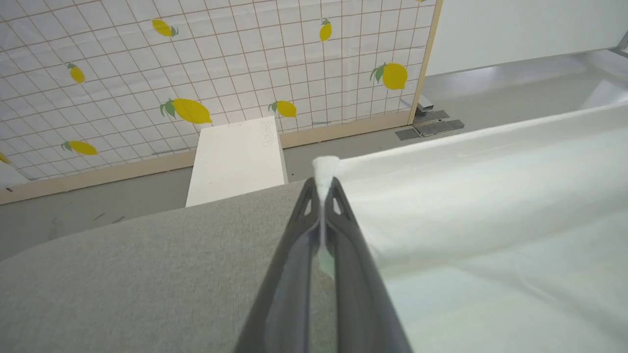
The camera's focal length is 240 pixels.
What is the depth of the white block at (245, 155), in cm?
61.5
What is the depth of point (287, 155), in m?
0.835
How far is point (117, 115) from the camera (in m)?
0.640
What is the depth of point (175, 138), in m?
0.732
